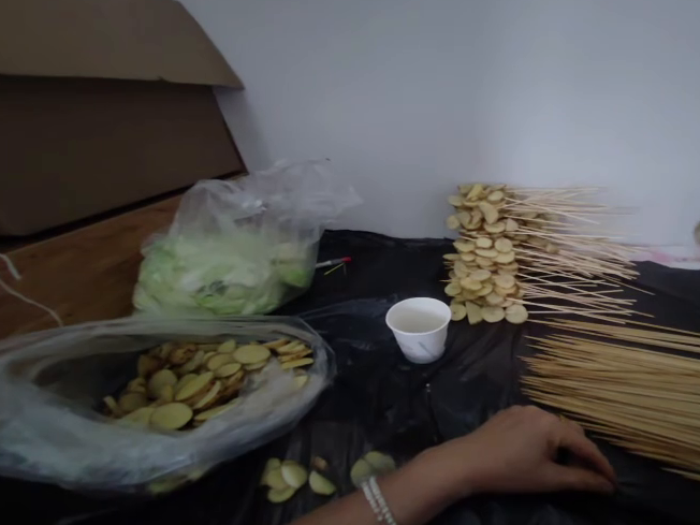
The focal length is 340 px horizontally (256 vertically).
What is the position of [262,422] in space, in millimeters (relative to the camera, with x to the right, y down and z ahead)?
(-71, 186, 335)

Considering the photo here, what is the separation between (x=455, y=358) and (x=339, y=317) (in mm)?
179

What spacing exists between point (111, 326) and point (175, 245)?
131 mm

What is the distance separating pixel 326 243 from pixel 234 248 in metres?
0.28

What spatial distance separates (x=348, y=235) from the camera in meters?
0.78

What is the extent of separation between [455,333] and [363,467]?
211 mm

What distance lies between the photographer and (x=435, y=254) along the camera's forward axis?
0.65m

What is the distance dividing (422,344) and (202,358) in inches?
10.09

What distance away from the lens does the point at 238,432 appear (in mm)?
324

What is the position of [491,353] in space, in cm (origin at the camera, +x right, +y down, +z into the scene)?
(17.2, 15.0, 38.7)

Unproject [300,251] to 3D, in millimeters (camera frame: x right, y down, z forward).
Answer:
(-63, -22, 514)

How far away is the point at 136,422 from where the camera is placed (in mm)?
372

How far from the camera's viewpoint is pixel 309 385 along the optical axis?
39.2 cm

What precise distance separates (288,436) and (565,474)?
0.25m

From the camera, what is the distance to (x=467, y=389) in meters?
0.35

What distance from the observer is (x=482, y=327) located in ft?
1.42

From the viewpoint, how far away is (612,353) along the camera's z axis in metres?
0.33

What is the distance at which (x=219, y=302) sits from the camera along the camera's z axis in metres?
0.47
